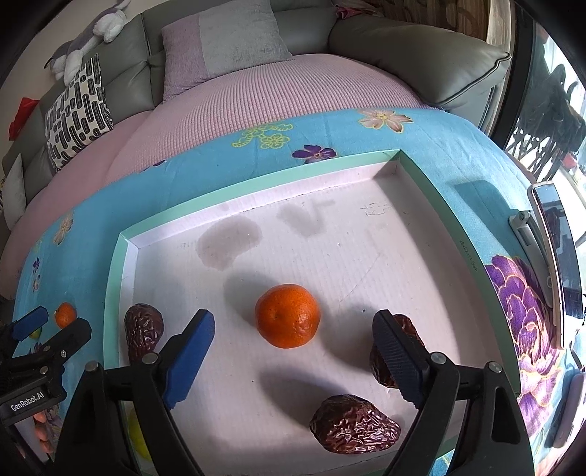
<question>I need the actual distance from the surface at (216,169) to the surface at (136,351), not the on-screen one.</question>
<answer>0.211 m.</answer>
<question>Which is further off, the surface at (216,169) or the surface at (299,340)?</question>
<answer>The surface at (216,169).</answer>
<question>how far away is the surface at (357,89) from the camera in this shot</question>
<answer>0.324 m.</answer>
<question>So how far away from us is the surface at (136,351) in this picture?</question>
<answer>0.124 m.</answer>
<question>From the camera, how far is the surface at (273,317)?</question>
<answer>0.119 m.</answer>
